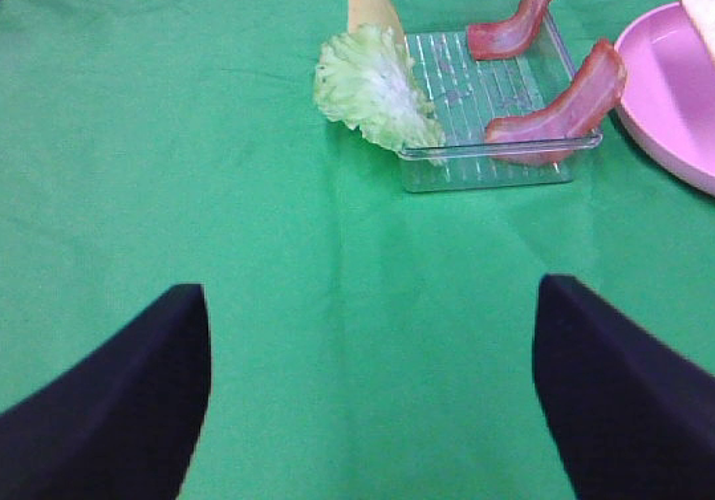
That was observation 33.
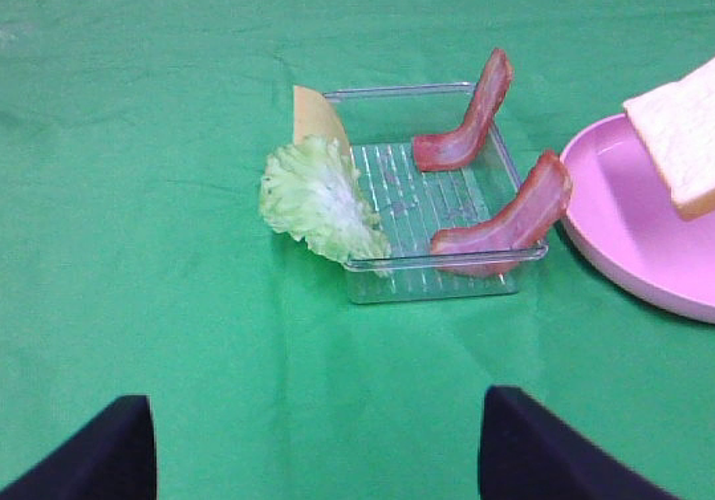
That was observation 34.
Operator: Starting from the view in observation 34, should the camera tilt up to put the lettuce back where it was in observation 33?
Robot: no
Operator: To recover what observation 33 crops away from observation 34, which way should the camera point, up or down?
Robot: up
